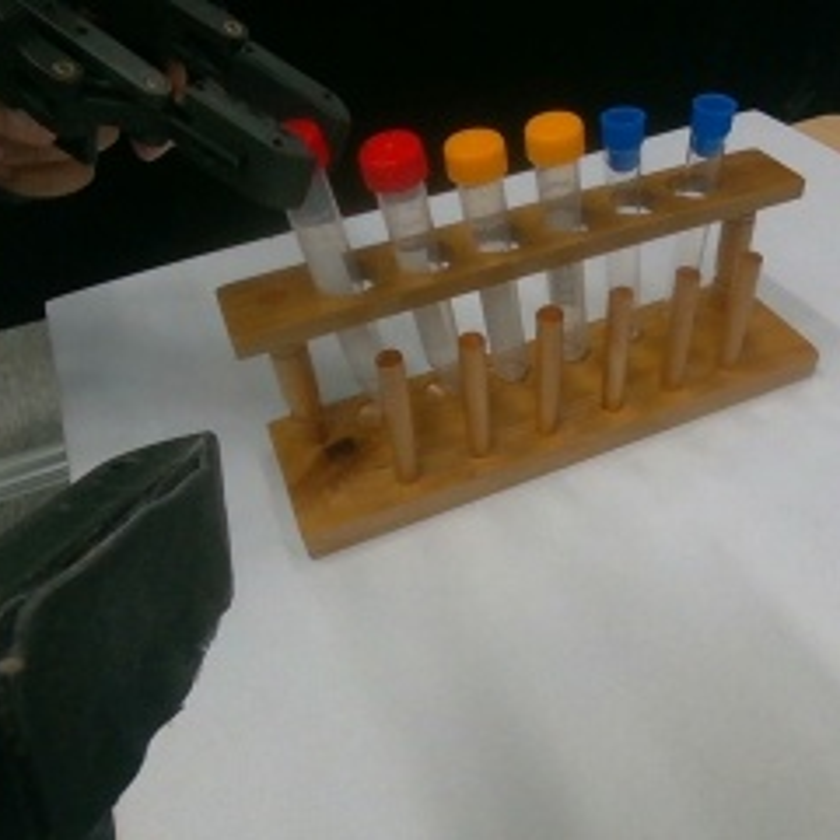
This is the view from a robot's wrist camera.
Query: Before I do anything, I need to know how wide the red cap at pixel (390, 159) is. [inches]
Result: 0.8 inches
Query: In terms of distance to the camera, which is greater: the blue cap at pixel (621, 120) or the red cap at pixel (390, 159)?
Result: the blue cap
Query: Estimate, in the real 3D scene, the distance from the red cap at pixel (390, 159) to the blue cap at pixel (621, 120). [inches]
Result: 3.8 inches
